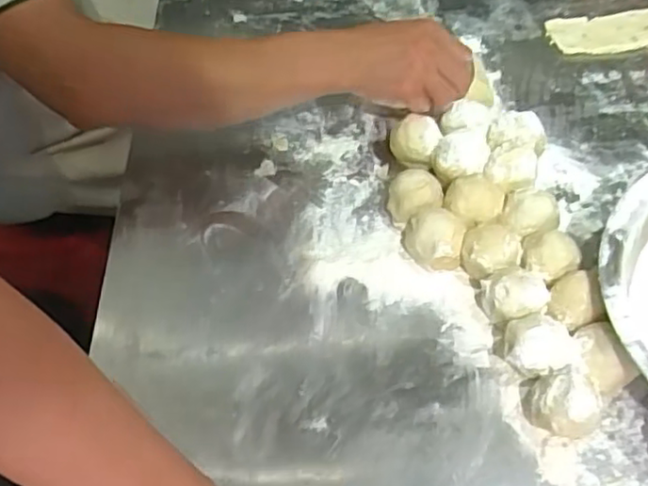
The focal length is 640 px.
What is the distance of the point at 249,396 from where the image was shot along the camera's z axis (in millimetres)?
547

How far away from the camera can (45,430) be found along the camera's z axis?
0.34 meters

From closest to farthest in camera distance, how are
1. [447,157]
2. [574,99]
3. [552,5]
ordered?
[447,157] < [574,99] < [552,5]

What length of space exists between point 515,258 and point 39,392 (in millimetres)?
394

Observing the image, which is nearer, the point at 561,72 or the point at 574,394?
the point at 574,394

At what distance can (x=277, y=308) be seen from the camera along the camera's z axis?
0.59 m

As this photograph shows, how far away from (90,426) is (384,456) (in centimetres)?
24.8

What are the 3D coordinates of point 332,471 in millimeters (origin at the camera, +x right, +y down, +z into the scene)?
(7, 181, 507)

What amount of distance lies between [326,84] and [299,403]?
30.5 cm

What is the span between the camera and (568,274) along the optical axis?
0.54 m

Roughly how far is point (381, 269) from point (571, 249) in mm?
165

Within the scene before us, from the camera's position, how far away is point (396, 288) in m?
0.59

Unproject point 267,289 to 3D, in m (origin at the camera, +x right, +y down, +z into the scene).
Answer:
(-0.054, 0.044, 0.602)

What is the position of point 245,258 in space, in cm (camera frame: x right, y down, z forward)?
(-7.7, 1.5, 62.9)

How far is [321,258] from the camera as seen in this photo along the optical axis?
2.021ft

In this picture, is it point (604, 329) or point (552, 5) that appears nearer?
point (604, 329)

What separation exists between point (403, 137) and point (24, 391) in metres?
0.43

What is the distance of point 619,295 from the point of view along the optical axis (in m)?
0.49

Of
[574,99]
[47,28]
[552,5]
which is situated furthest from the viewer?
[552,5]

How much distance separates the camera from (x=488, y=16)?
817 millimetres

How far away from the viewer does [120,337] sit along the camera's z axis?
1.887ft

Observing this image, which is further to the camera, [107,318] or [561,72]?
[561,72]

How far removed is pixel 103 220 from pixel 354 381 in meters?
0.68
